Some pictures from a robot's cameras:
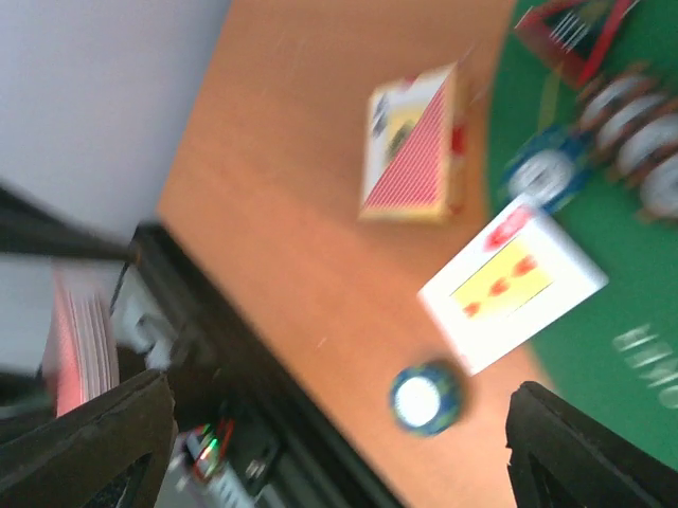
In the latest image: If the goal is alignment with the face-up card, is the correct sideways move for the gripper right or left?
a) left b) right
b) right
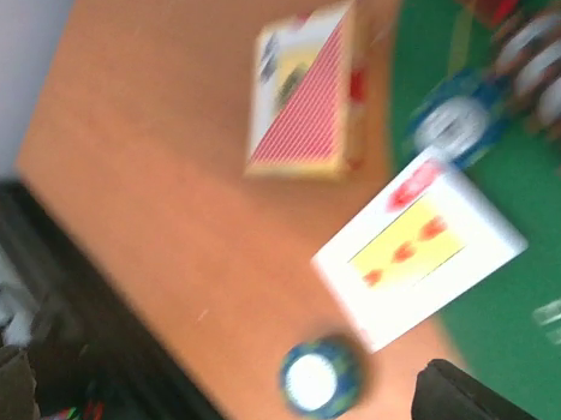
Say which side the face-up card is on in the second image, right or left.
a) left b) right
b) right
